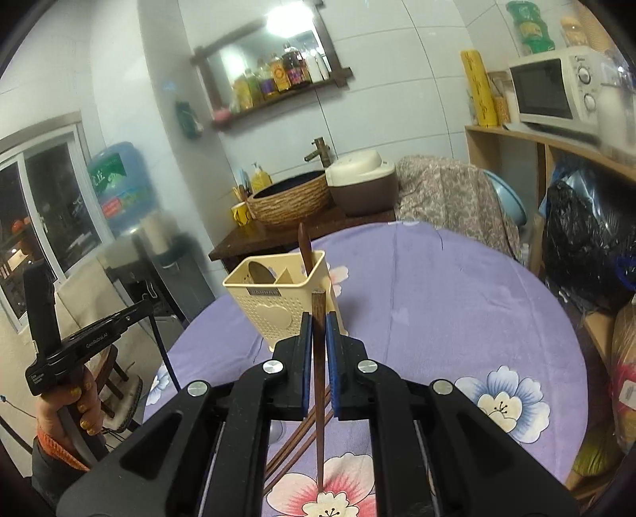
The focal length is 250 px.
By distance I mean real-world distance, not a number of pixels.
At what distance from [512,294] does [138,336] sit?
4.843ft

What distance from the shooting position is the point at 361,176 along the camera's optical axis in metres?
0.712

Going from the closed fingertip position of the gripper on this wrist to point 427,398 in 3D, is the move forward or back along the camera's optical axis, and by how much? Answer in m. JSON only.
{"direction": "back", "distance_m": 0.068}

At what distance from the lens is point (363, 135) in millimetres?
1077

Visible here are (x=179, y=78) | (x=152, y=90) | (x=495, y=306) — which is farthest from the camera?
(x=179, y=78)

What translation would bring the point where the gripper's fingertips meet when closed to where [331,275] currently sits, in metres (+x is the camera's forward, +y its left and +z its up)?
(0.412, -0.028, -0.005)

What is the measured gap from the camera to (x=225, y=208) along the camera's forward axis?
1.179m

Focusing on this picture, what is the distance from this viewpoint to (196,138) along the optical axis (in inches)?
39.27

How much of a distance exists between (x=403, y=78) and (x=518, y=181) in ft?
2.420

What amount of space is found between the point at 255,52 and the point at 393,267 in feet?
4.149

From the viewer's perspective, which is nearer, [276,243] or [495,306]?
[495,306]

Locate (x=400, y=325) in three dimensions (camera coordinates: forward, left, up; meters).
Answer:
(0.357, -0.128, -0.106)

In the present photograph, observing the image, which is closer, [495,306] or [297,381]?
[297,381]

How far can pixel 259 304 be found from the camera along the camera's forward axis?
1.051ft

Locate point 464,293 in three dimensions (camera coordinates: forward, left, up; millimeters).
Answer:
(355, -246, -61)

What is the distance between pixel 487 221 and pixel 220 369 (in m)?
0.906

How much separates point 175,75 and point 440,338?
146.4cm

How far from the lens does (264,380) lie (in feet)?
0.224

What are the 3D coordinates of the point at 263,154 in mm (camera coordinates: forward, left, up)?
(1202, 293, 550)

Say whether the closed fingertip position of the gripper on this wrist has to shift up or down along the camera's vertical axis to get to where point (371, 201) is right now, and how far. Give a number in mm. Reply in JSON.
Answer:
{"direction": "up", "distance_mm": 215}

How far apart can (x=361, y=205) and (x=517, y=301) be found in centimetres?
57.0

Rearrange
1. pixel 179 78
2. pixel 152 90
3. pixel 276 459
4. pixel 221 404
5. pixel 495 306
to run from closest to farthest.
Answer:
pixel 221 404
pixel 276 459
pixel 495 306
pixel 152 90
pixel 179 78

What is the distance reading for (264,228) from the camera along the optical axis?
103.0 cm

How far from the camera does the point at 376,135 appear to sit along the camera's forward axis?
106.4 cm

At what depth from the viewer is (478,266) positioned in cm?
39.1

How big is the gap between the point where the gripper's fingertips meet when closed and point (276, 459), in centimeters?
23.5
